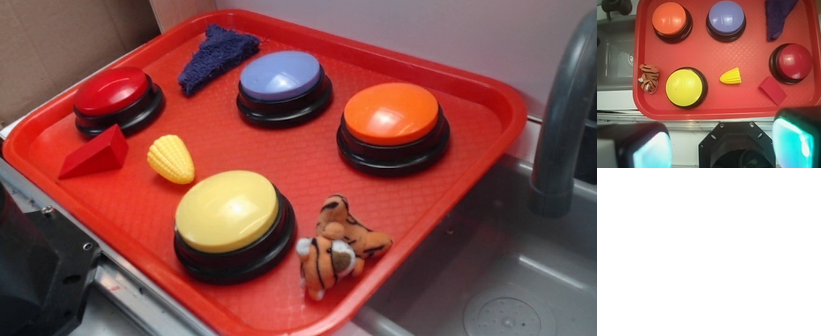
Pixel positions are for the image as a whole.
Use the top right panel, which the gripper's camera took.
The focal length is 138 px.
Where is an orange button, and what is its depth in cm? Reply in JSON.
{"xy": [671, 18], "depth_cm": 26.3}
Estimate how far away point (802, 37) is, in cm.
30.4
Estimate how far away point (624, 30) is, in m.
0.30
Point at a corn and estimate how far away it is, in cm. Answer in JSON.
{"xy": [730, 76], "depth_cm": 28.0}
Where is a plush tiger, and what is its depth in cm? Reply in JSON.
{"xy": [649, 77], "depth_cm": 26.2}
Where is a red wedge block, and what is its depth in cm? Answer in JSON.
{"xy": [772, 90], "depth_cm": 28.4}
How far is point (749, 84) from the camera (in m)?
0.30
